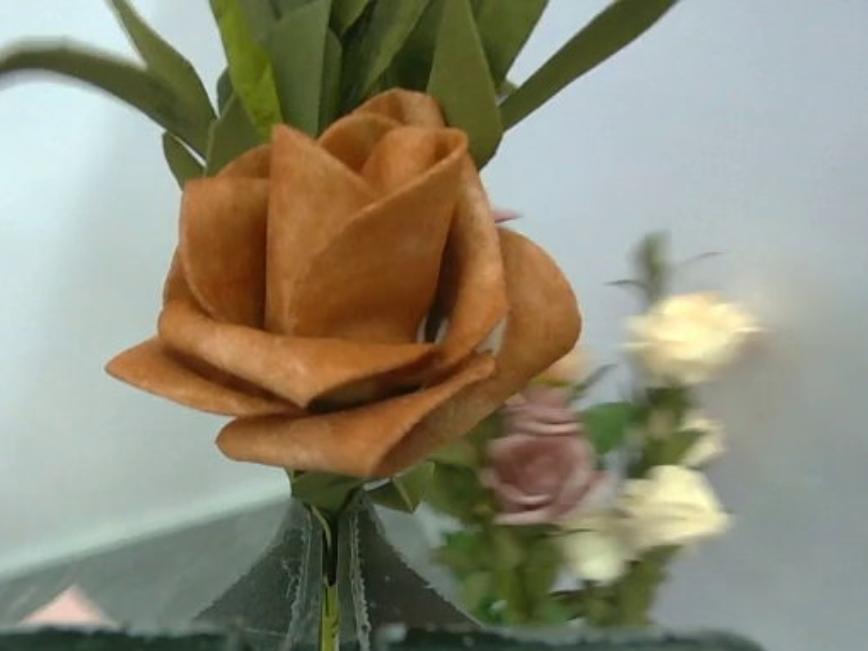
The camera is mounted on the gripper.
1. Give the depth of the rust rose at x=353, y=311 relative to the camera.
Roughly 3.8 inches.
2. How wide do my fingers need to spread to hold the rust rose at x=353, y=311?
Roughly 2.1 inches.
